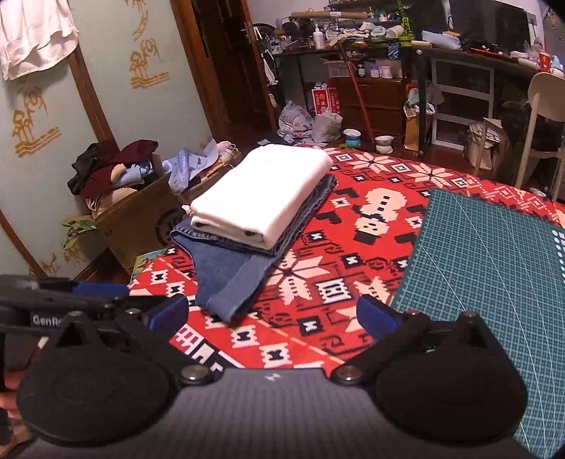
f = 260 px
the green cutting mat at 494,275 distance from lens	23.9 cm
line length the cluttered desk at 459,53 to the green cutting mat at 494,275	135.6 cm
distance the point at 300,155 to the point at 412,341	38.0 cm
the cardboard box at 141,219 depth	108.3 cm
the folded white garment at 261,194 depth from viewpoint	35.0 cm
